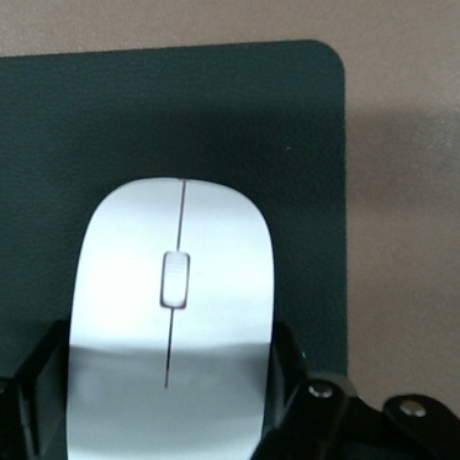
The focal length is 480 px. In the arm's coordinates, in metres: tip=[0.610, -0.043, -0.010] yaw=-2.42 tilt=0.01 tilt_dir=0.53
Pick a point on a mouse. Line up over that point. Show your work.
Mouse: pixel (173, 313)
Going straight down, the gripper lands at: (169, 361)
Gap right in the image ~ 0.005 m
Gap up in the image ~ 0.029 m
Image right, in the arm's axes = (cos(yaw), sin(yaw)) = (cos(-2.42), sin(-2.42)) = (-0.751, -0.661)
Image up, in the arm's axes = (-sin(yaw), cos(yaw)) = (0.661, -0.751)
Move = gap right * image right + gap up * image up = 0.005 * (-0.751, -0.661) + 0.029 * (0.661, -0.751) = (0.015, -0.025) m
Goal = tip + move = (0.610, -0.043) + (0.015, -0.025) = (0.625, -0.068) m
Length of the move = sqrt(0.015**2 + (-0.025)**2) = 0.029 m
Lined up to begin with (within 0.02 m)? 0.029 >= 0.02, so no
